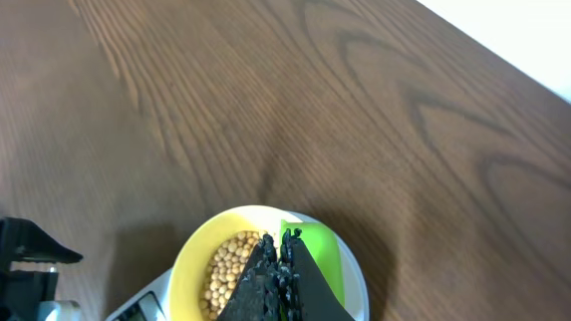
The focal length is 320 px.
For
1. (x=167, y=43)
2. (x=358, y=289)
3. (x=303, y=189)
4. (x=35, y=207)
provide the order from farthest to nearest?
(x=167, y=43)
(x=35, y=207)
(x=303, y=189)
(x=358, y=289)

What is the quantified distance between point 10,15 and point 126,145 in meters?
0.35

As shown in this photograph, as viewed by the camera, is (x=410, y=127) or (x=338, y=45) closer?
(x=410, y=127)

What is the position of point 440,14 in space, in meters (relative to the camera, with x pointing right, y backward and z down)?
(0.181, -0.379, -0.171)

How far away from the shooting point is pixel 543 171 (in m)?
0.30

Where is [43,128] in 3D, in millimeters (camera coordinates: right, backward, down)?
(-312, -397, -42)

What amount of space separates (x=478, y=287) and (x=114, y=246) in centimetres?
34.4

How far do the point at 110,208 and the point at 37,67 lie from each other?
26.3cm

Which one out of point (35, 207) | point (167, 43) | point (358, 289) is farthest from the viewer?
point (167, 43)

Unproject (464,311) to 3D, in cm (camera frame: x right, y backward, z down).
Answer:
(14.7, -27.4, 12.4)

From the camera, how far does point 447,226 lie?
0.978ft

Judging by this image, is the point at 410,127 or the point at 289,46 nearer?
the point at 410,127

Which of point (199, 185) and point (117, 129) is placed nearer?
point (199, 185)

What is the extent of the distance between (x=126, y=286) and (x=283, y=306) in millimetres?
309

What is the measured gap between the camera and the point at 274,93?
1.219ft

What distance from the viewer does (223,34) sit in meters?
0.41

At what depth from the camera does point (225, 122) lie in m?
0.37

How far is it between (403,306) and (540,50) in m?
0.27

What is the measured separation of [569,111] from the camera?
0.32 m

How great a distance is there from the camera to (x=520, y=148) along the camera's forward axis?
0.32m

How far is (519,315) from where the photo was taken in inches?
10.58

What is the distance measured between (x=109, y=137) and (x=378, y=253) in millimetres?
327

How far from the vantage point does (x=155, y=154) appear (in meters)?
0.36
